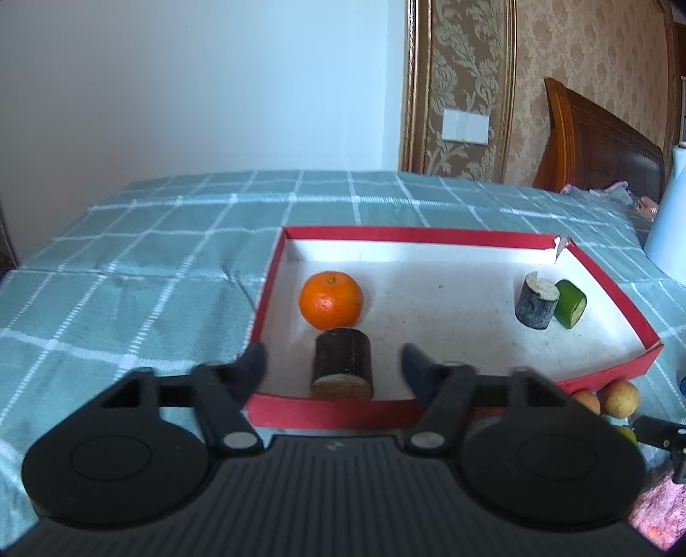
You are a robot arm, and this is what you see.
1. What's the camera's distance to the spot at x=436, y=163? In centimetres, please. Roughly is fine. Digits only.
83
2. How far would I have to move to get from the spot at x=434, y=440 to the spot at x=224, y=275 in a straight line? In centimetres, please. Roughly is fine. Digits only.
25
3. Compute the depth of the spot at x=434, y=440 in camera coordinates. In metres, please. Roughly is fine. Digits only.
0.06
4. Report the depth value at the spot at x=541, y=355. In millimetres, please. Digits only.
198
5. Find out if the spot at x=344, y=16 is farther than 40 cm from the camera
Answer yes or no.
Yes
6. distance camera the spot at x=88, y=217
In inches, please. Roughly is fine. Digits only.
16
